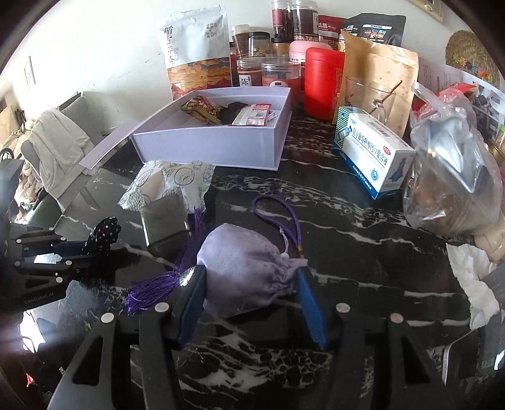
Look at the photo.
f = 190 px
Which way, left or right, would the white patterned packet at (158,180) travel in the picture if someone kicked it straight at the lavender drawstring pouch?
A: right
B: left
A: right
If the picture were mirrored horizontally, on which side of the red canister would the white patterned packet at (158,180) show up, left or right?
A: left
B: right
B: right
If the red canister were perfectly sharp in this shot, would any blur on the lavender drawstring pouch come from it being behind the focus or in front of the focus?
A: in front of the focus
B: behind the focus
A: in front of the focus
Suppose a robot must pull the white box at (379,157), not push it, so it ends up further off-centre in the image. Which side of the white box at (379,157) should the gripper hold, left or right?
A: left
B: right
B: right
